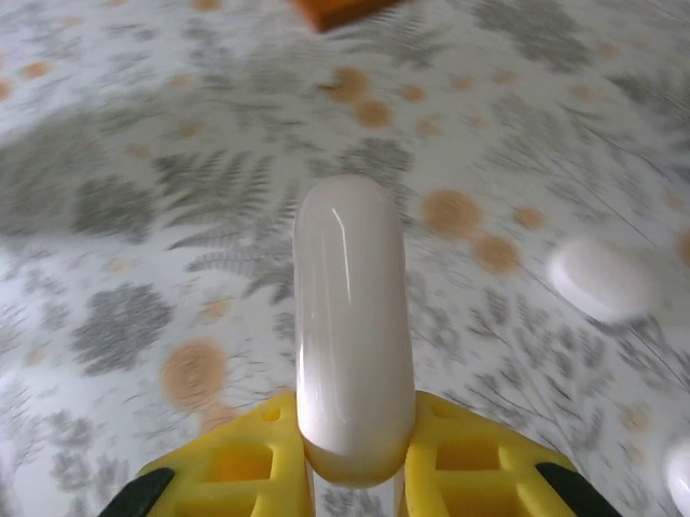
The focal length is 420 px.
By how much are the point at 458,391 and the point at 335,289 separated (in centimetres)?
19.3

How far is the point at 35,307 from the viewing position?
0.271m

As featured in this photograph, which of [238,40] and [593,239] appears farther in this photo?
[238,40]

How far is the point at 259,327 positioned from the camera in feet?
0.855

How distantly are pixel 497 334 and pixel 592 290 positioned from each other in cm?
5.9

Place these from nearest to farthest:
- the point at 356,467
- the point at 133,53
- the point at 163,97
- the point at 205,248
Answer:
the point at 356,467
the point at 205,248
the point at 163,97
the point at 133,53

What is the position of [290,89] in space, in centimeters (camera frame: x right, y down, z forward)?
(-4.8, -14.0, 34.9)

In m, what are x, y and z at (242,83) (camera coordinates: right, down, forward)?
(-0.090, -0.148, 0.354)

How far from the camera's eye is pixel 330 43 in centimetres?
37.2

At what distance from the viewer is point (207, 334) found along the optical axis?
26.0cm

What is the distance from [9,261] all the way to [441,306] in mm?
294

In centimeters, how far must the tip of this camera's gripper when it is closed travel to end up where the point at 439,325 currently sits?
17.4

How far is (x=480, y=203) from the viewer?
295 millimetres

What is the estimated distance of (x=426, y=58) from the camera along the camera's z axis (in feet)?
1.181

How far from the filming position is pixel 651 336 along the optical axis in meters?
0.250

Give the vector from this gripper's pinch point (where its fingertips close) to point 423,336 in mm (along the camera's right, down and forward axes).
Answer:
(44, 12, 162)

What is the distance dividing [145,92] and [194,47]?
0.207ft

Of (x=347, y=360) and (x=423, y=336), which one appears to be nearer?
(x=347, y=360)

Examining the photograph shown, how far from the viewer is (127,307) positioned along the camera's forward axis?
269mm

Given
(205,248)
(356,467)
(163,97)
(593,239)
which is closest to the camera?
(356,467)

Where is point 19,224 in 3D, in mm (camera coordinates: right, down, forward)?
(-236, -24, 300)

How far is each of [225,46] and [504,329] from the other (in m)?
0.332

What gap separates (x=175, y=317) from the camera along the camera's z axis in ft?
0.870

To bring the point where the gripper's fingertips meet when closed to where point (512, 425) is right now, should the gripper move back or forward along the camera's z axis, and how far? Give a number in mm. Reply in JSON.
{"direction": "forward", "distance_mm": 138}

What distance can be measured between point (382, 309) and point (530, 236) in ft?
0.793

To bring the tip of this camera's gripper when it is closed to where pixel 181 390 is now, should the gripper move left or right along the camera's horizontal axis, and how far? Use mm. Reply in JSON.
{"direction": "left", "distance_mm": 99}

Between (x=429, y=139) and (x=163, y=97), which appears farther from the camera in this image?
(x=163, y=97)
